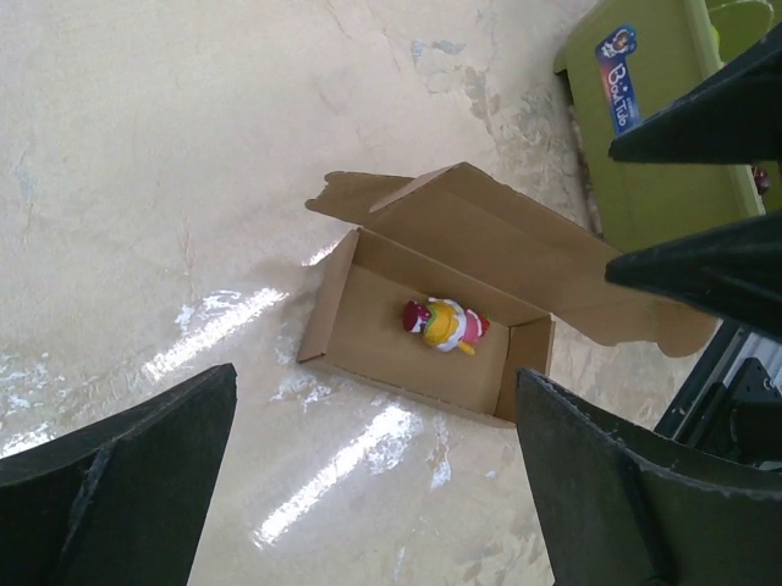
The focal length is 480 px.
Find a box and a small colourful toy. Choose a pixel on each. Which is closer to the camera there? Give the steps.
Box: pixel (449, 232), depth ≈ 29.5 cm
Small colourful toy: pixel (449, 326), depth ≈ 35.8 cm
Comparison: 29.5 < 35.8
Closer to the camera: box
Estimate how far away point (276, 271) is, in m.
0.348
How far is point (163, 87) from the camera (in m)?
0.339
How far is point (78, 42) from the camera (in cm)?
32.0
